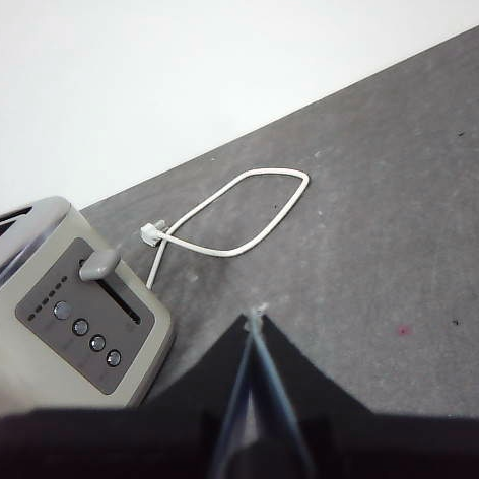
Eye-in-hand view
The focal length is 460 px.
Up or down: which image direction moves the gripper away from the toaster near (37, 327)? Answer in JSON.

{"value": "up"}

Judging by the photo, is the toaster near (37, 327) more to the left or more to the right than the button near (114, 357)? Answer in JSON.

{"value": "left"}

